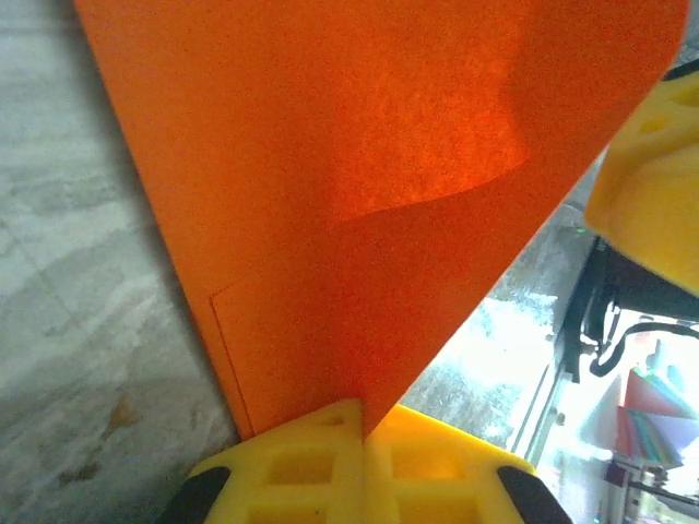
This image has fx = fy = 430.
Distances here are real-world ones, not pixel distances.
The estimated distance from point (186, 280) to point (340, 268) is three centimetres.
Point (186, 280) appears at a camera distance of six centimetres.
Relative to the camera, point (300, 180) sits at a depth of seven centimetres.
The estimated depth of point (87, 462) from the camera is six centimetres.
The depth of point (295, 397) is eight centimetres.
